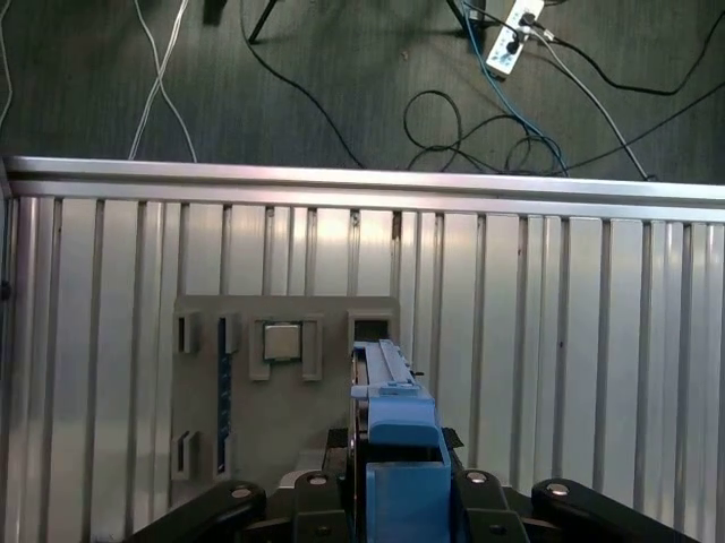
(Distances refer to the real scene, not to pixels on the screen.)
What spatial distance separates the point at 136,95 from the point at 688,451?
1.438 metres

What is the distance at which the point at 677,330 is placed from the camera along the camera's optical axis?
0.426 metres

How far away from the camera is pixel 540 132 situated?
4.190ft

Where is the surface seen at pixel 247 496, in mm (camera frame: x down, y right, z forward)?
(50, -26, 103)

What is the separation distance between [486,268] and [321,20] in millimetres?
1133

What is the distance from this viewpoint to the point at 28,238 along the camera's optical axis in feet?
1.374

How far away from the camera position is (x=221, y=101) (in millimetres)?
1264

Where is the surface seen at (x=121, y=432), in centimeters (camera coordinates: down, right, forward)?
(14.6, -22.3, 41.7)

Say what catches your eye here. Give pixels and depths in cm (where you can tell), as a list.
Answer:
- fixture [284, 341]: 40.3 cm
- disk [391, 375]

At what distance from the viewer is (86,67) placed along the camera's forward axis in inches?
49.78

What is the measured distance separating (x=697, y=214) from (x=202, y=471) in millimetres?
521

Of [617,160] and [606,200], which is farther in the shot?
[617,160]

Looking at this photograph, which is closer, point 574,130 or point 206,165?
point 206,165

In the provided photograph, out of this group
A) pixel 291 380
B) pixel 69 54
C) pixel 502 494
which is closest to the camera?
pixel 502 494

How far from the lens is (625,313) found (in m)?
0.425

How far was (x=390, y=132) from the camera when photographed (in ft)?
4.166

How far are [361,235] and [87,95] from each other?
1238 mm

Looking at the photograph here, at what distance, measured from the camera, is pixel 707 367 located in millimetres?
426
